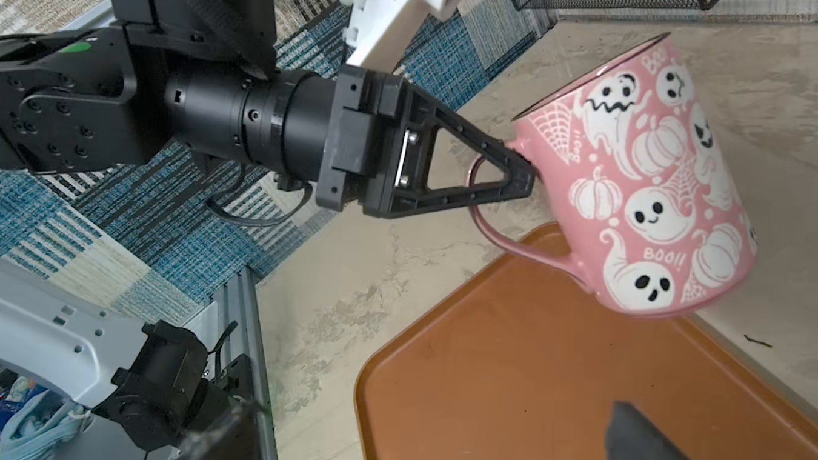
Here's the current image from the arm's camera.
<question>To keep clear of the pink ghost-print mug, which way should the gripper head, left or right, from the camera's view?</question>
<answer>Left</answer>
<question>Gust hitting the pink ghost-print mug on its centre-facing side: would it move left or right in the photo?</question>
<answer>Right</answer>
